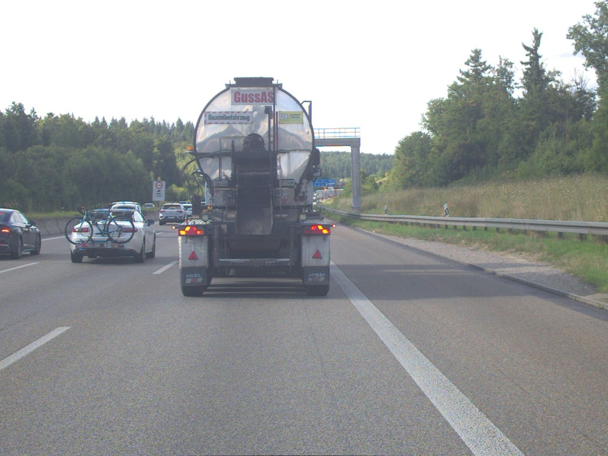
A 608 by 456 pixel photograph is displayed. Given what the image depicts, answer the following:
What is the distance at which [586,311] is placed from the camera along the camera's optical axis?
18.7 m

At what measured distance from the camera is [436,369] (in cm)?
1198

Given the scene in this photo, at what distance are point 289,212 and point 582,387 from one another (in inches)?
406

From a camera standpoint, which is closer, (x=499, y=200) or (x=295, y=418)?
(x=295, y=418)

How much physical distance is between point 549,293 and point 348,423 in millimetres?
13927

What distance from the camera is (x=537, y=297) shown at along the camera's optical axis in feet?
68.5

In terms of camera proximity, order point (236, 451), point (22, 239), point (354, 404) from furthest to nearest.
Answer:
1. point (22, 239)
2. point (354, 404)
3. point (236, 451)

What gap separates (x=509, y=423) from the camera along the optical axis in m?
9.06

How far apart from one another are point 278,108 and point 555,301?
17.4 ft

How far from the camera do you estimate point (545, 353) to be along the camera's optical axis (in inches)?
526

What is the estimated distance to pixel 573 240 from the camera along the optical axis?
35.0m

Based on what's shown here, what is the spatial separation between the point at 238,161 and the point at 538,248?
633 inches

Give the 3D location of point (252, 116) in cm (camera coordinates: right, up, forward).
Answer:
(-84, 180, 2115)

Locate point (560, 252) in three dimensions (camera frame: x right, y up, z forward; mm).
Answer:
(6388, -611, 32556)

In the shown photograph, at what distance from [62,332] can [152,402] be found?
5.68 metres

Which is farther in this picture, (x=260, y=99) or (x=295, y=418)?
(x=260, y=99)

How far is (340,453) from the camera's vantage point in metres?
8.08

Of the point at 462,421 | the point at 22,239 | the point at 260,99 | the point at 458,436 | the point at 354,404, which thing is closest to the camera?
the point at 458,436

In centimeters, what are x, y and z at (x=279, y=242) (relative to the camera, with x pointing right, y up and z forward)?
(-38, -23, 2061)

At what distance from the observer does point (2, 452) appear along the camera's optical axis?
8.01m

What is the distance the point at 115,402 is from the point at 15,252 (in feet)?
82.8

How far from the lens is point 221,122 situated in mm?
21244

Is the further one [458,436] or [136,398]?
[136,398]
